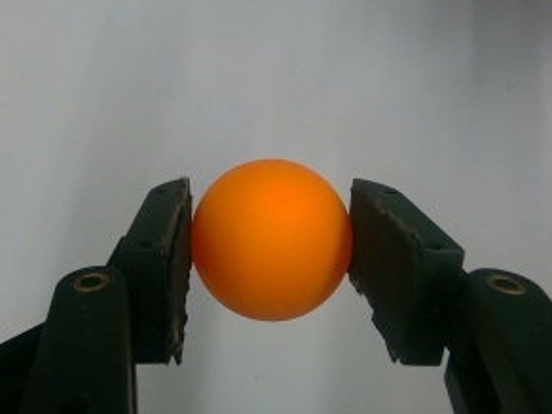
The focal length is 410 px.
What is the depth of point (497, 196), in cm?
23.8
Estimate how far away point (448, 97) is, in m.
0.259
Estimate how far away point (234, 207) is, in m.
0.083
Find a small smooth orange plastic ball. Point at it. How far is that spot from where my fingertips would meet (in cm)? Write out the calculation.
Where the fingertips would meet: at (270, 213), depth ≈ 11.4 cm
Small smooth orange plastic ball: at (270, 228), depth ≈ 8.0 cm
Forward = object depth − fingertip depth = 8.0 − 11.4 = -3.4 cm
Right of the fingertips ≈ -0.3 cm
Down from the fingertips ≈ 0.1 cm
Total distance = √(forward² + right² + down²) = √((-3.4)² + (-0.3)² + 0.1²) = 3.4 cm
